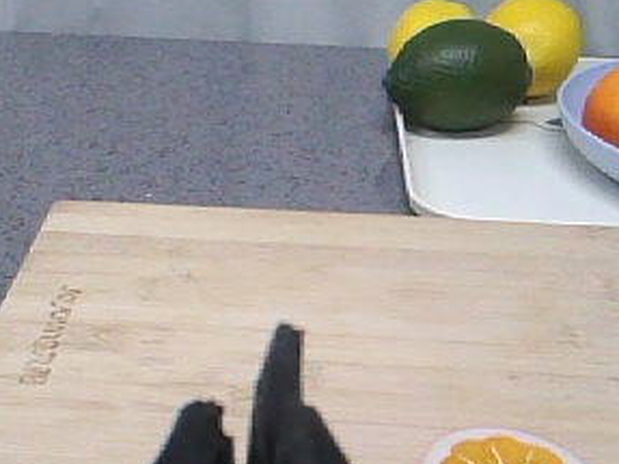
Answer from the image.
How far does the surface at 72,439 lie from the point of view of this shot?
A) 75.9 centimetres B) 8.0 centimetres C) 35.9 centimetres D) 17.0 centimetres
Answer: C
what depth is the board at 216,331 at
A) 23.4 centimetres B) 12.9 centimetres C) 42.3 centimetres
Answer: C
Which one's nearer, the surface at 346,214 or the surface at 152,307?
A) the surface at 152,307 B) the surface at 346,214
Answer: A
